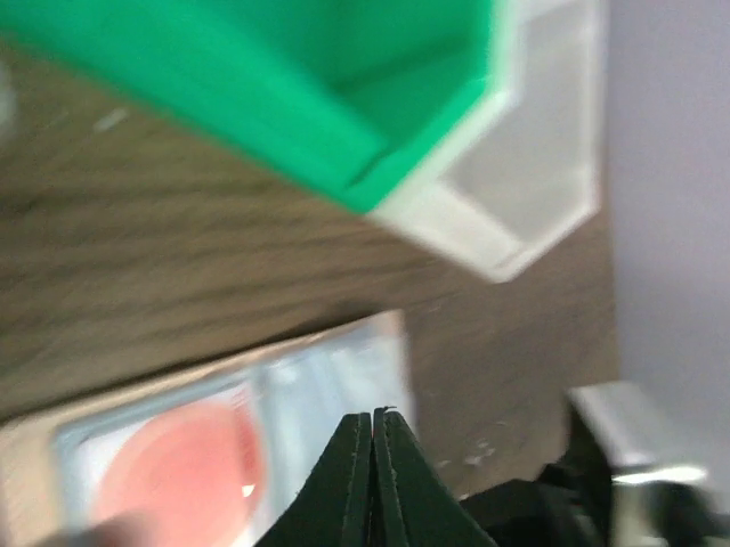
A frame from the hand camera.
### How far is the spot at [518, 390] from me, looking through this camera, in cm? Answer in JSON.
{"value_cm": 35}

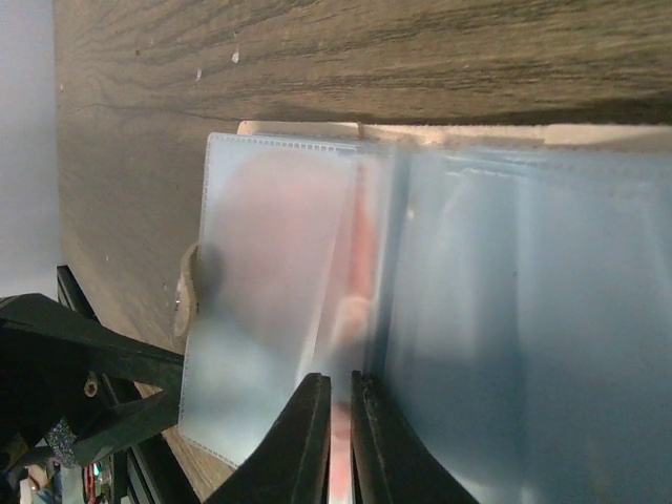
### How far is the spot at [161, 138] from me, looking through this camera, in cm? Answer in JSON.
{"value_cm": 21}

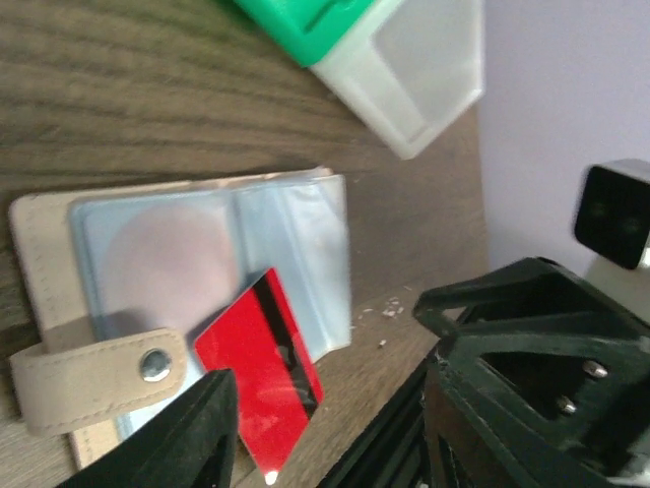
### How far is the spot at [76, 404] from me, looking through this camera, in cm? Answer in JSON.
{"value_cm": 11}

